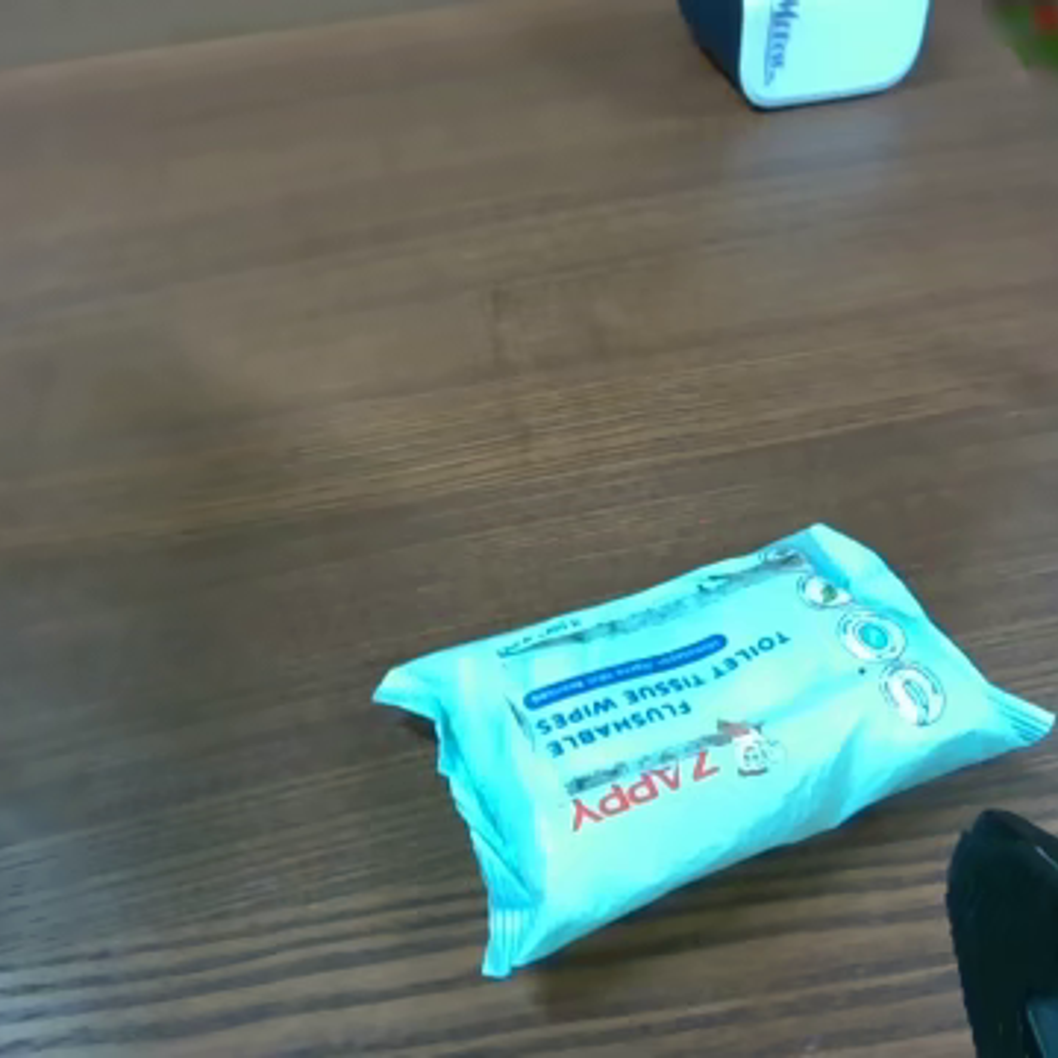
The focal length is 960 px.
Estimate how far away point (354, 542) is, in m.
0.29
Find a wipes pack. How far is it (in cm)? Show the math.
Location: (715, 739)
Edges: (462, 817), (924, 612)
Span in the image = sqrt((924 - 462)^2 + (817 - 612)^2) = 505 px
Physical span ≈ 11.6 cm
Depth = focal length * physical span / span in the image = 960 * 11.6 / 505 = 22.1 cm
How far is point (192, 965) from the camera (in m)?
0.21
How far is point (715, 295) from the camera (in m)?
0.36
